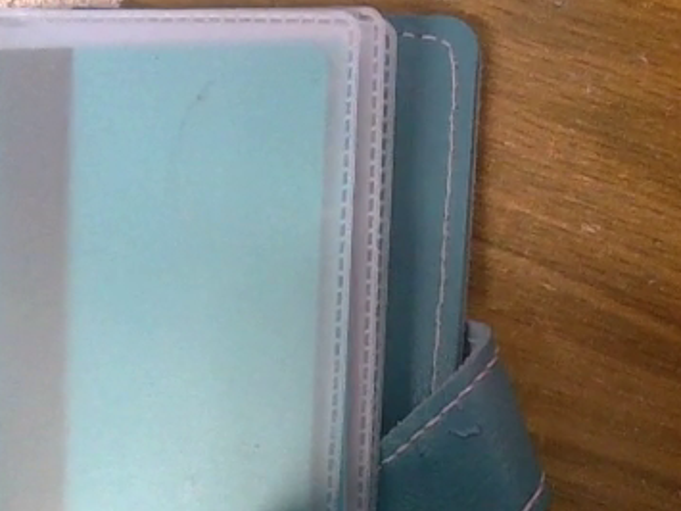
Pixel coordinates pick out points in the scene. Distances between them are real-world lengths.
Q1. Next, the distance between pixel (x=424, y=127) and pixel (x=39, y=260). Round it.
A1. 2 in

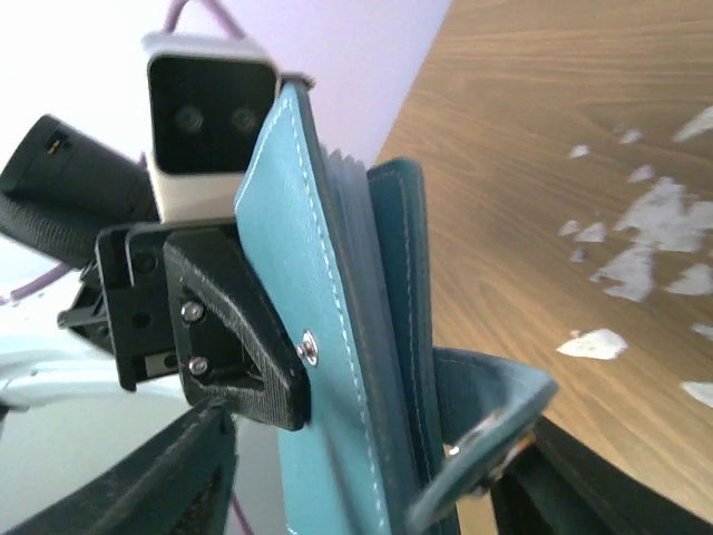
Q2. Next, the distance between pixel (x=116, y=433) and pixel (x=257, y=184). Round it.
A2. 32 in

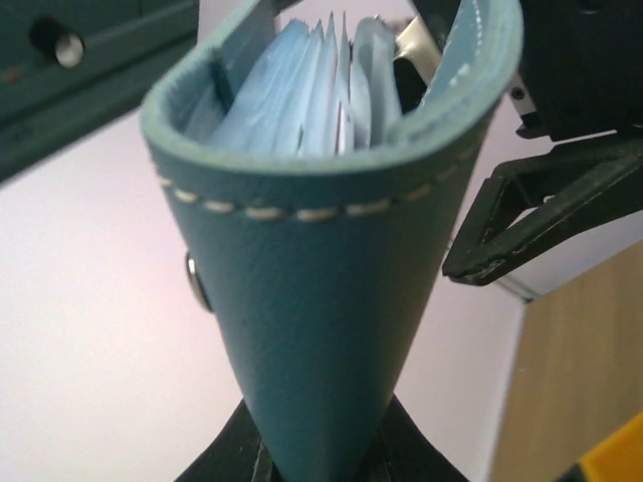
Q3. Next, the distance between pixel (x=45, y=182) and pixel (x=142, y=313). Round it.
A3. 12 in

